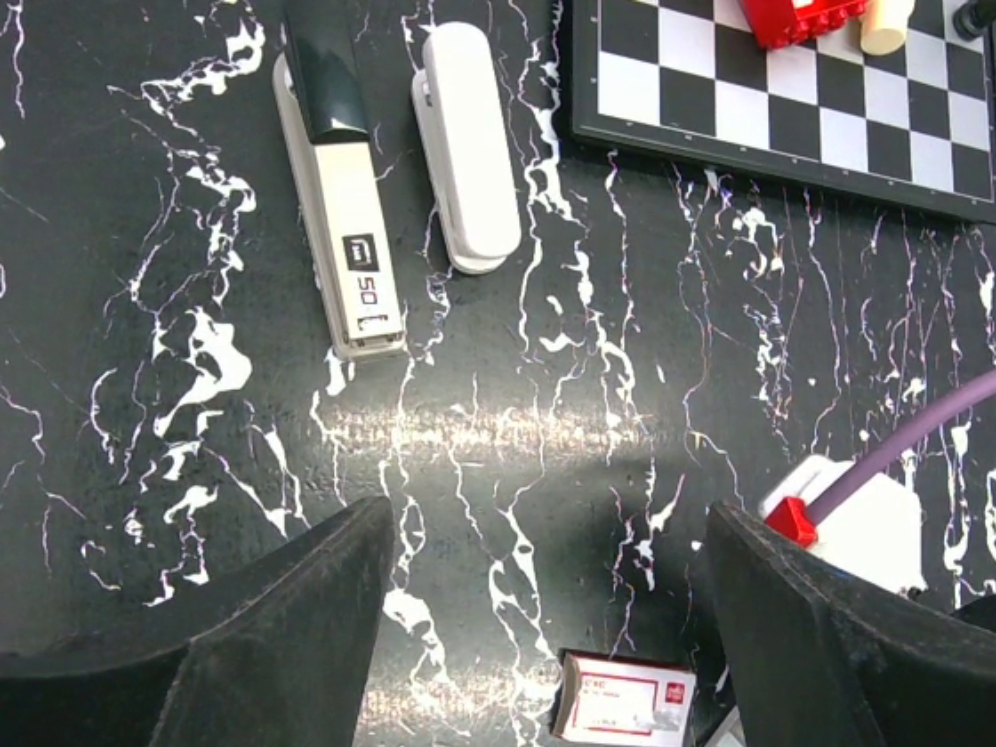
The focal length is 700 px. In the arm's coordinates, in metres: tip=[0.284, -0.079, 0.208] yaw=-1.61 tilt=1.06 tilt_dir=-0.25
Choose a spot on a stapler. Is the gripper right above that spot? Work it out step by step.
Stapler: at (456, 98)
Spot straight below the gripper: (404, 527)
Offset right in the image: about 0.007 m
Offset up in the image: about 0.191 m
Image right, in the arm's axes = (cos(yaw), sin(yaw)) = (cos(-1.61), sin(-1.61)) = (-0.039, -0.999)
Image up, in the arm's axes = (-sin(yaw), cos(yaw)) = (0.999, -0.039)
Move = offset right * image right + offset up * image up = 0.007 * (-0.039, -0.999) + 0.191 * (0.999, -0.039) = (0.191, -0.014) m
Target = tip + move = (0.284, -0.079) + (0.191, -0.014) = (0.475, -0.093) m
Length of the move = sqrt(0.191^2 + (-0.014)^2) = 0.192 m
Lined up (within 0.02 m)? 0.192 >= 0.02, so no
